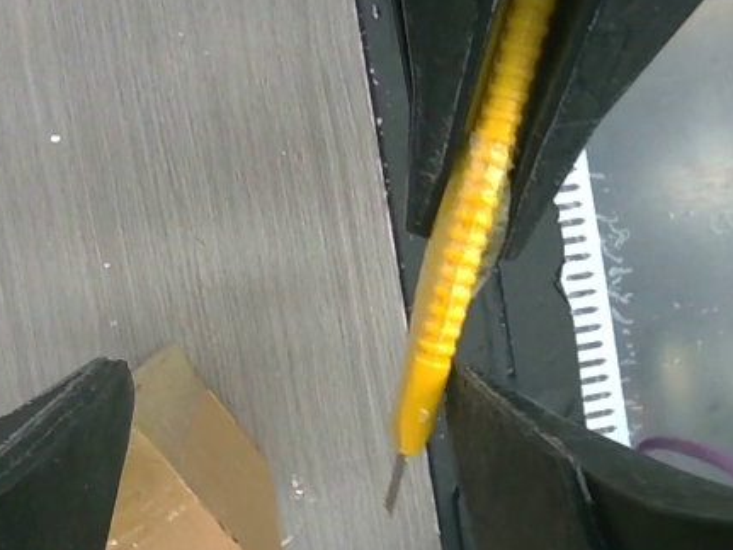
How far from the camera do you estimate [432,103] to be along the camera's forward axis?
123 millimetres

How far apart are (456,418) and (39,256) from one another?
32.1 centimetres

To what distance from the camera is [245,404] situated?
1.300 ft

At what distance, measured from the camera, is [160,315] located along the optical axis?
0.389m

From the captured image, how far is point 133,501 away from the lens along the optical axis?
0.209 m

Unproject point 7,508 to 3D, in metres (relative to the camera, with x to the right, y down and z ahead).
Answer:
(-0.049, 0.032, 0.086)

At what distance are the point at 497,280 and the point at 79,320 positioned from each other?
10.05 inches

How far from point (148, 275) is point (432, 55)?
1.014 ft

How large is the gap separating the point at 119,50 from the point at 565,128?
0.339 m

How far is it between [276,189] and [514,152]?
0.285 metres

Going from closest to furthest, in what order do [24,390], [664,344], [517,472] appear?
1. [517,472]
2. [24,390]
3. [664,344]

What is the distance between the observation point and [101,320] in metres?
0.383

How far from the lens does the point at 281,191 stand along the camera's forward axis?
0.403 metres

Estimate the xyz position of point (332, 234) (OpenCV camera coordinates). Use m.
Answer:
(-0.021, -0.025, 0.407)

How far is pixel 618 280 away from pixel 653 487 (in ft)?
1.236

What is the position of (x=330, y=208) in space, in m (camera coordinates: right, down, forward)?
(-0.022, -0.040, 0.407)

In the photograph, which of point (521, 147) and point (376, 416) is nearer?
point (521, 147)

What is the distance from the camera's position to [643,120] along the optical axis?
1.446ft

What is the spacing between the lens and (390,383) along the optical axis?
0.411 meters

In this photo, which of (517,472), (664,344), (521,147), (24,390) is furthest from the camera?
(664,344)

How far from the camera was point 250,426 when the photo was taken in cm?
39.6

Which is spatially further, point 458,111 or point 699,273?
point 699,273
